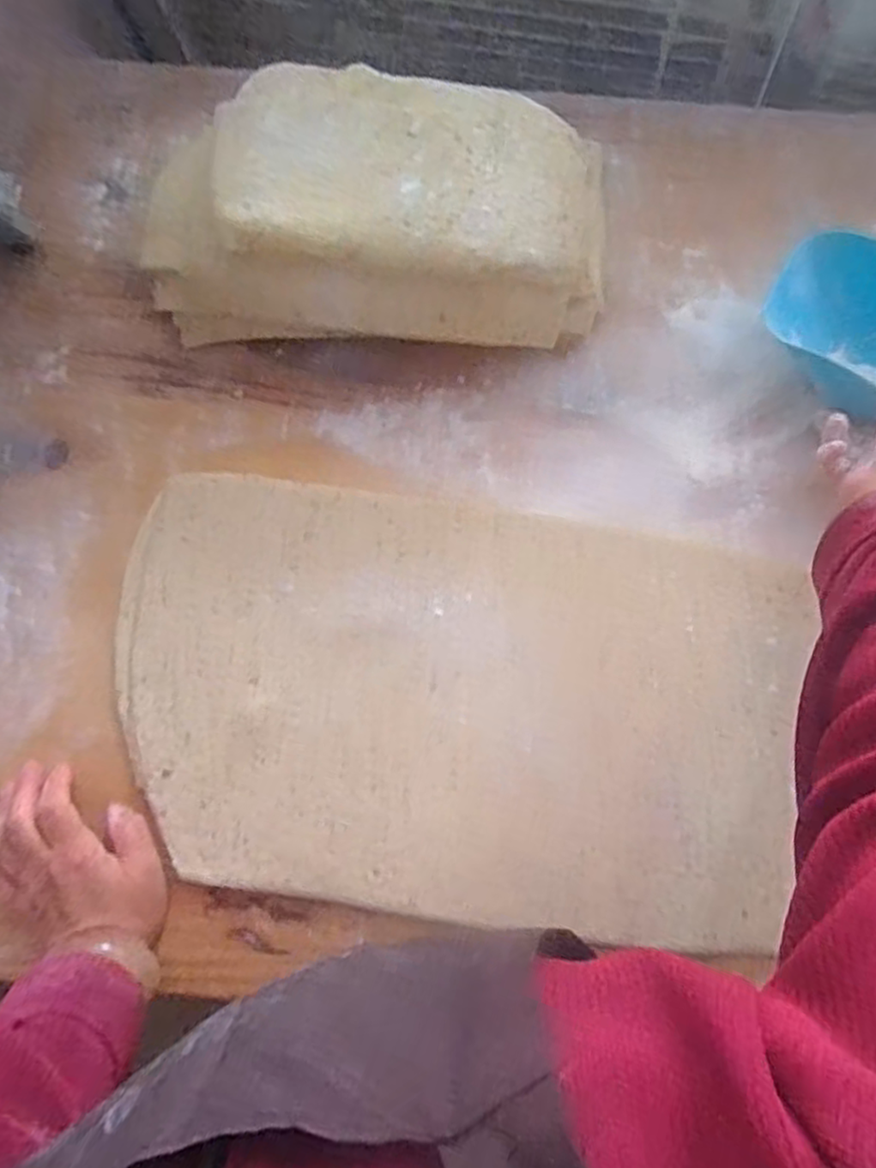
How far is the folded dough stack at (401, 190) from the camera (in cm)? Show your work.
Endpoints: (144, 219), (605, 225)
True size ≈ 37.8 cm
Size in the image = √((605 − 144)² + (225 − 219)²) = 461 px
Focal length ≈ 690 px
Distance from the camera = focal length × true size / size in the image = 690 × 37.8 / 461 = 56.6 cm
